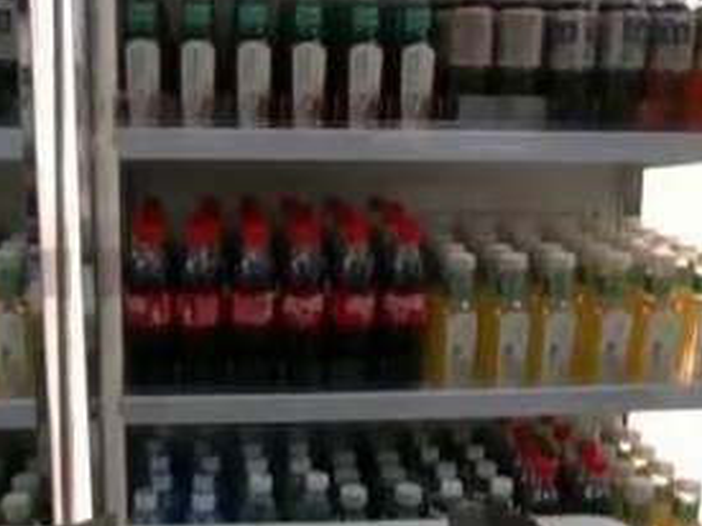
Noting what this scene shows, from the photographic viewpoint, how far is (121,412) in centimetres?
111.2

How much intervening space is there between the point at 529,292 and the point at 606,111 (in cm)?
27.3

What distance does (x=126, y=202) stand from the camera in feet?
4.446

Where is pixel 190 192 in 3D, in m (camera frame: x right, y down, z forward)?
(-0.278, -0.118, 1.446)

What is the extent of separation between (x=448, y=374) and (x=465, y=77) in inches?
16.07

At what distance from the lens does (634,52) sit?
123.1cm

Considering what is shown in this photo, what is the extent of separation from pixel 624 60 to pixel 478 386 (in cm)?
49.0

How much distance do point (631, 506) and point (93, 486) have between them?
778 mm

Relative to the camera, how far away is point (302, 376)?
117.9 cm

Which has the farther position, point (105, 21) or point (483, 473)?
point (483, 473)

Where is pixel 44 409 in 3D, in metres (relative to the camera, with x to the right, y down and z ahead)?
(-0.380, 0.181, 1.004)

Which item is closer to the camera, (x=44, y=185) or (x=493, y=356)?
(x=44, y=185)

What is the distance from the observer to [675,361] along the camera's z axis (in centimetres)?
125.8

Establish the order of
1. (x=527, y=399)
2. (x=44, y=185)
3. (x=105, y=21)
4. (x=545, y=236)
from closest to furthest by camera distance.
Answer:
(x=44, y=185) → (x=105, y=21) → (x=527, y=399) → (x=545, y=236)

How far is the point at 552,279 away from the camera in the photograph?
121.3 centimetres

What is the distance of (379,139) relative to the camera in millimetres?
1152

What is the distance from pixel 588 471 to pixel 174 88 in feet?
2.626

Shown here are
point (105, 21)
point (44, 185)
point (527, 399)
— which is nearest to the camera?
point (44, 185)

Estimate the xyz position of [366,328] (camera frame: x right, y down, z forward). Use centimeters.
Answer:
(1.8, 9.2, 118.2)

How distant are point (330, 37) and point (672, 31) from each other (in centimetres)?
46.7

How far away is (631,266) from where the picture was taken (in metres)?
1.239

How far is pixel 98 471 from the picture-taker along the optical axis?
111.5 cm

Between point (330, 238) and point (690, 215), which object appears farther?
point (690, 215)
